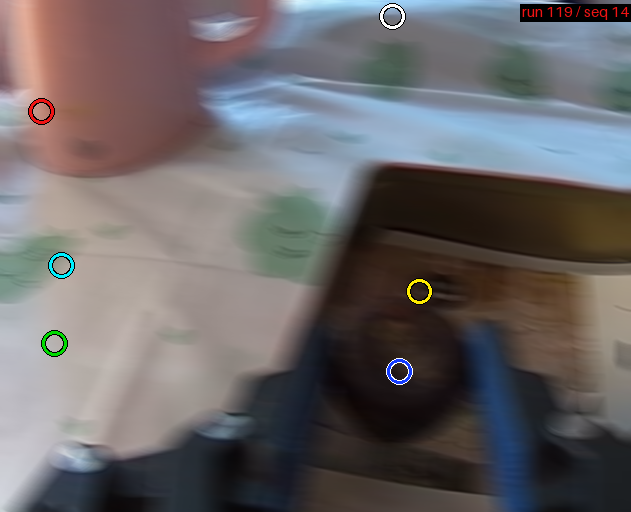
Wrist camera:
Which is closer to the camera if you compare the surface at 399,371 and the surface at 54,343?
surface at 399,371

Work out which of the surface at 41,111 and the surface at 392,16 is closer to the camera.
surface at 41,111

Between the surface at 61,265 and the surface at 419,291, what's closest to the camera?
surface at 419,291

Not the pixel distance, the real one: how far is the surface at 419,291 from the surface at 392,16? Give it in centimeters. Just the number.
24.1

